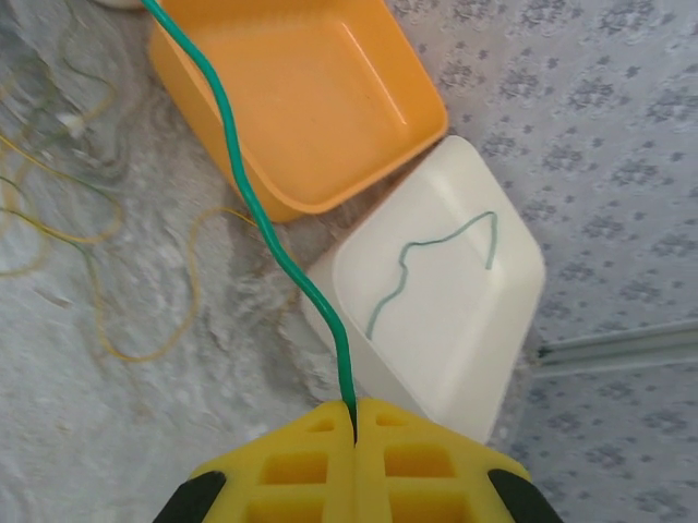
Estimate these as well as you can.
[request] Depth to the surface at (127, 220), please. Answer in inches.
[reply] 13.9 in.
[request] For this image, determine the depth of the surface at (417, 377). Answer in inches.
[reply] 19.9 in.
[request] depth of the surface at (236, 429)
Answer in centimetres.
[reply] 35.9 cm.
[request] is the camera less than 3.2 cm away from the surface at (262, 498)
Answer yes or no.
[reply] No.
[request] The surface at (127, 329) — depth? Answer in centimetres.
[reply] 32.9 cm.
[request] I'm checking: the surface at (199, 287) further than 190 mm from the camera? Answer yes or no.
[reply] Yes.
